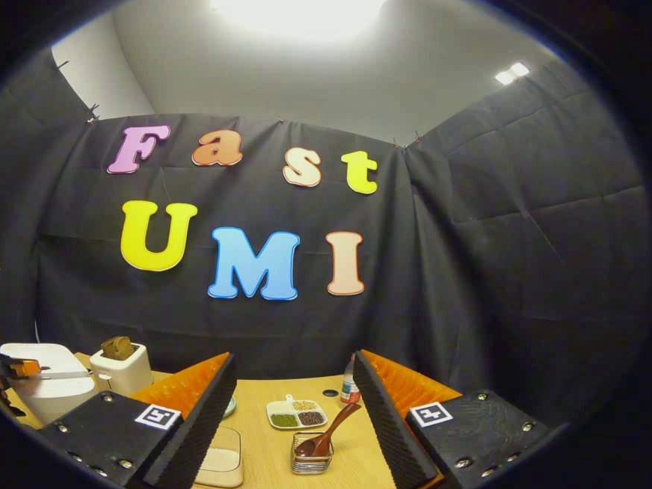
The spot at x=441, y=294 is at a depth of 894 mm.
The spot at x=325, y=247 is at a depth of 996 mm.
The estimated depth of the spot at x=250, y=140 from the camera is 1008 mm.
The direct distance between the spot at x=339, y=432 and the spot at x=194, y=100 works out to 3242 mm.
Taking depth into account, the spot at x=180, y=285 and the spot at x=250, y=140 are 804 mm apart.
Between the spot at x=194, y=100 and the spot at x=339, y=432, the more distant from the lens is the spot at x=194, y=100.
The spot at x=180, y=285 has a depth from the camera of 750 mm.
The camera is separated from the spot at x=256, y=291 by 847 mm.
